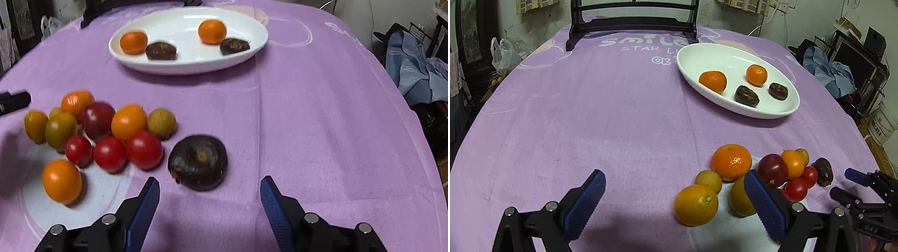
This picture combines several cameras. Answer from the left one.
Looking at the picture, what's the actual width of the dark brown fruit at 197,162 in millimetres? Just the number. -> 44
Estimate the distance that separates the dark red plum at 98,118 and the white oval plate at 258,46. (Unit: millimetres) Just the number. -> 205
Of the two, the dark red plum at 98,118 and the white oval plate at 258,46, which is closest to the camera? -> dark red plum
